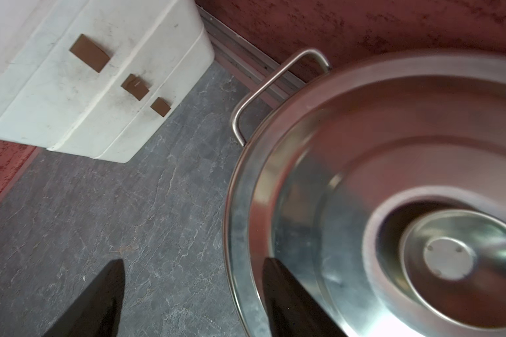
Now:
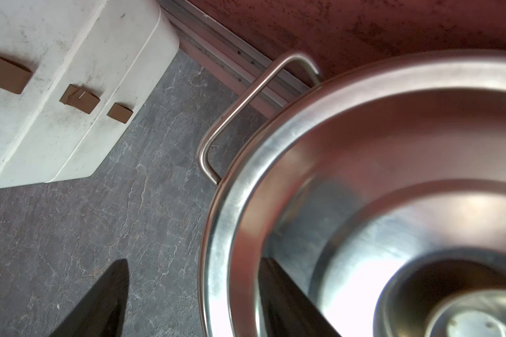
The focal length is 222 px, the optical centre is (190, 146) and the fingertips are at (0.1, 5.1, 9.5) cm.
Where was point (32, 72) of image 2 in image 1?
[109, 59]
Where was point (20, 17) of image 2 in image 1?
[110, 17]
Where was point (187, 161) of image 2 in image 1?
[213, 154]
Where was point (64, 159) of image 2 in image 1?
[112, 139]
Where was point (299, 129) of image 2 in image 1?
[313, 102]
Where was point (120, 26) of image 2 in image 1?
[173, 33]
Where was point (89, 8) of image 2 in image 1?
[155, 17]
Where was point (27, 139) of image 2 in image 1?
[92, 113]
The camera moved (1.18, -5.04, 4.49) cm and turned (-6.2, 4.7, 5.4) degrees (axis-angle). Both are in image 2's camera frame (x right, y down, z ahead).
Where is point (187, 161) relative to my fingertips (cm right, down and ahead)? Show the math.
Same point in image 1: (213, 154)
Lens distortion: small
Corrected for the turn = (213, 154) rotated by (6.2, -4.7, -5.4) degrees = (194, 129)
Disparity in y = 129 - 161 = -32 px
Pixels from centre = 129 - 146 = -17 px
Depth = (focal length * move down - pixels from centre * move ahead) / disparity = (222 * (-5.04) - (-17) * 4.49) / (-32) = (-1118.88 - (-76.33)) / (-32) = -1042.55 / (-32) = 32.6 cm
Right of the camera ≈ -0.4 cm
Down from the camera ≈ 2.0 cm
From the fingertips = (right, down, depth) - fingertips = (-0.4, 2.0, 32.6) - (0.1, 5.1, 9.5) = (-0.5, -3.1, 23.1) cm
Is that point where the fingertips would close? no
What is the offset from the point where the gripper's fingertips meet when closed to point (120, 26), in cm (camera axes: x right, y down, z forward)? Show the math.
Same point in image 1: (173, 33)
Lens distortion: small, but non-square pixels can throw off triangulation
Depth ≈ 22.6 cm
Right of the camera ≈ -7.1 cm
Down from the camera ≈ -11.4 cm
From the fingertips = (right, down, depth) - fingertips = (-7.1, -11.4, 22.6) - (0.1, 5.1, 9.5) = (-7.2, -16.5, 13.1) cm
Is that point where the fingertips would close? no
